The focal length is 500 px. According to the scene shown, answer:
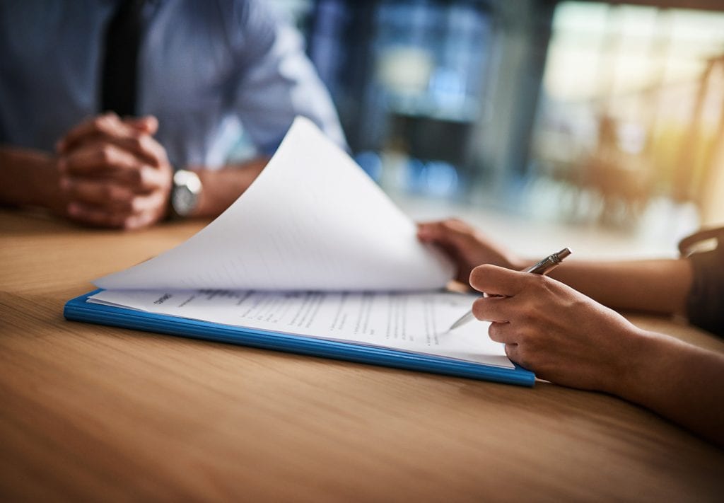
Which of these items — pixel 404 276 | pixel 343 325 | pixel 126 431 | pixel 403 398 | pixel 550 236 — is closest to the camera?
pixel 126 431

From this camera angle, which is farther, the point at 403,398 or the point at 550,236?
the point at 550,236

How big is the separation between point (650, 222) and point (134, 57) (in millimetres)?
7707

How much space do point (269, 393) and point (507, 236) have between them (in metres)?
5.19

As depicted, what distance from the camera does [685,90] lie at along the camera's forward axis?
7.14 m

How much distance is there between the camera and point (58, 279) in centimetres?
49

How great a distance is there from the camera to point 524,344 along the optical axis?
0.39m

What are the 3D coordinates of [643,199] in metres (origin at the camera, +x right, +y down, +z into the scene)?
(3.76, -0.69, 6.66)

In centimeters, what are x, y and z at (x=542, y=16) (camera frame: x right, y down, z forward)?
(281, -365, 776)

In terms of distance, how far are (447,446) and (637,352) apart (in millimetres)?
189

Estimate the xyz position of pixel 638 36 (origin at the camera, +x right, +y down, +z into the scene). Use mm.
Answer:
(4149, -3230, 7488)

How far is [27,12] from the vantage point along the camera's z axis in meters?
1.00

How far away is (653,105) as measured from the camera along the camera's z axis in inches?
289

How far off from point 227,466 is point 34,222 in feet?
2.15

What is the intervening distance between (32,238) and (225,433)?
52 cm

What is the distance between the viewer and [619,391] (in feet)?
1.22

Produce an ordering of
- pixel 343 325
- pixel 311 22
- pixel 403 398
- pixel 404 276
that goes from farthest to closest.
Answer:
pixel 311 22 > pixel 404 276 > pixel 343 325 > pixel 403 398

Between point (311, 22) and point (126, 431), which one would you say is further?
point (311, 22)

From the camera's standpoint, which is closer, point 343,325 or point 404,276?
point 343,325

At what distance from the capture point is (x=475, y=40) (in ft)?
31.0

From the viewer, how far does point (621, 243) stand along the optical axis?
5.67 m

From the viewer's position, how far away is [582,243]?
546 centimetres

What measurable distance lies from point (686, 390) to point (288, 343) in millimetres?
284
